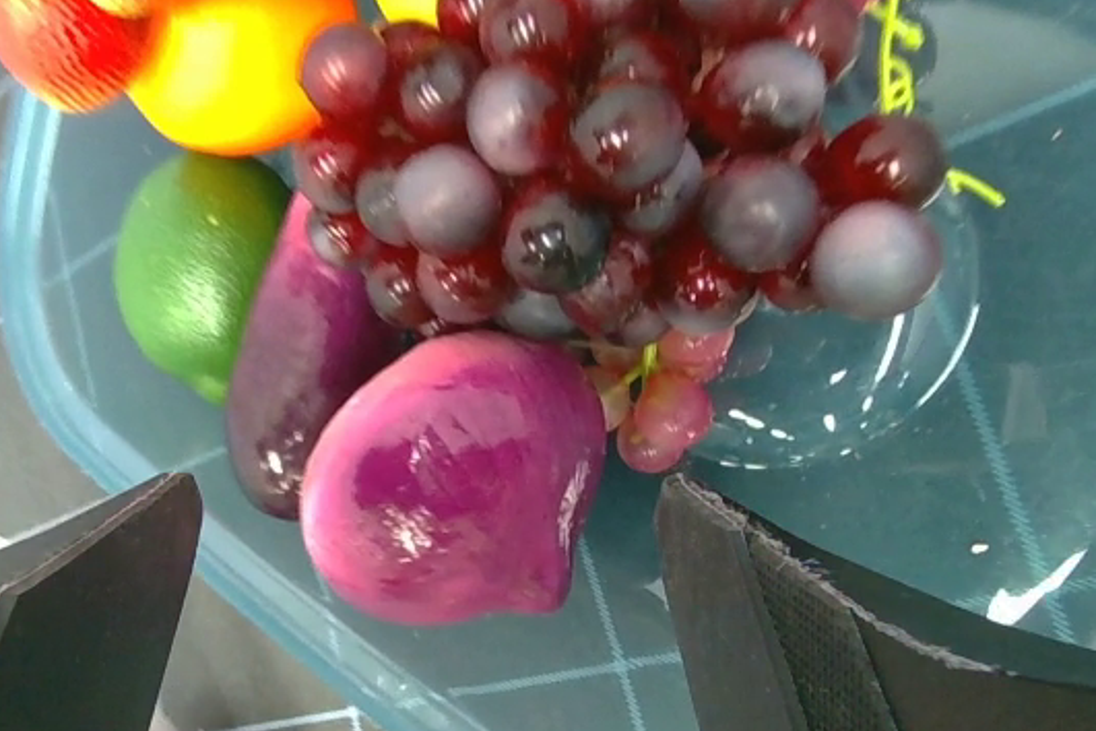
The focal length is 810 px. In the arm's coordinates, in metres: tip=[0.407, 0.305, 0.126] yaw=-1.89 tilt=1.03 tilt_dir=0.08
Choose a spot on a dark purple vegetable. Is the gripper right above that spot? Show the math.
Dark purple vegetable: at (314, 339)
Going straight down, the gripper lands at: (476, 497)
Error right in the image ~ -0.063 m
Error up in the image ~ 0.038 m
Image right, in the arm's axes = (cos(yaw), sin(yaw)) = (cos(-1.89), sin(-1.89)) = (-0.314, -0.949)
Image up, in the arm's axes = (-sin(yaw), cos(yaw)) = (0.949, -0.314)
Move = error right * image right + error up * image up = -0.063 * (-0.314, -0.949) + 0.038 * (0.949, -0.314) = (0.056, 0.048) m
Goal = tip + move = (0.407, 0.305) + (0.056, 0.048) = (0.463, 0.353) m
Length of the move = sqrt(0.056**2 + 0.048**2) = 0.074 m
Lined up (within 0.02 m)? 0.074 >= 0.02, so no
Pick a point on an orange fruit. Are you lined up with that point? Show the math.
Orange fruit: at (217, 87)
Going straight down, the gripper lands at: (476, 497)
Error right in the image ~ -0.089 m
Error up in the image ~ 0.109 m
Image right, in the arm's axes = (cos(yaw), sin(yaw)) = (cos(-1.89), sin(-1.89)) = (-0.314, -0.949)
Image up, in the arm's axes = (-sin(yaw), cos(yaw)) = (0.949, -0.314)
Move = error right * image right + error up * image up = -0.089 * (-0.314, -0.949) + 0.109 * (0.949, -0.314) = (0.131, 0.050) m
Goal = tip + move = (0.407, 0.305) + (0.131, 0.050) = (0.538, 0.355) m
Length of the move = sqrt(0.131**2 + 0.050**2) = 0.140 m
Lined up (within 0.02 m)? 0.140 >= 0.02, so no
